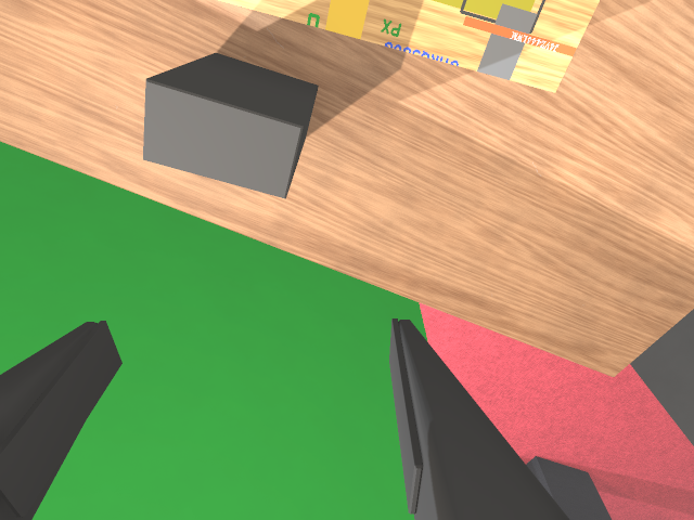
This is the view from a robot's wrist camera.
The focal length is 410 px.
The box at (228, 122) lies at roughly 17 centimetres from the camera.
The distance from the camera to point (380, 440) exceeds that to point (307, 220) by 25 centimetres.
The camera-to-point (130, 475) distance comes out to 39 centimetres.
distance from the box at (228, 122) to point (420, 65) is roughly 14 centimetres
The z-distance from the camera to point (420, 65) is 25 centimetres.
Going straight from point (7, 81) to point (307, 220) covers 20 centimetres.
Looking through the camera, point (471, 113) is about 26 centimetres away.
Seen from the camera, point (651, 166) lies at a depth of 28 centimetres.
